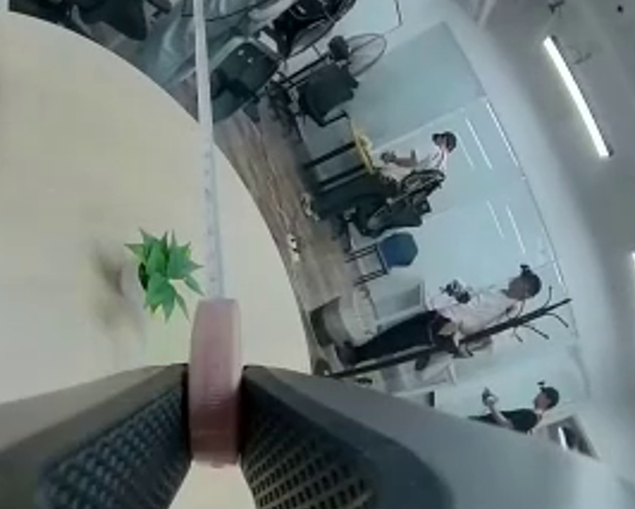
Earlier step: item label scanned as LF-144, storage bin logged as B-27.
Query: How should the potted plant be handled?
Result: Gently, by its pot rather than its leaves.
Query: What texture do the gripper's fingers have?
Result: Their dark inner pads have a grid-like texture.
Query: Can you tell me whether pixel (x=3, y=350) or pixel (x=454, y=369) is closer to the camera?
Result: pixel (x=3, y=350)
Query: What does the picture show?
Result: A gripper holds a pink object with a pale strip extending from it over a round table with a small green plant, while people stand in the room beyond.
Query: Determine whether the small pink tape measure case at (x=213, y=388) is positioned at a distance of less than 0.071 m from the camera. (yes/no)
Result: No.
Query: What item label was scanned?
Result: LF-144
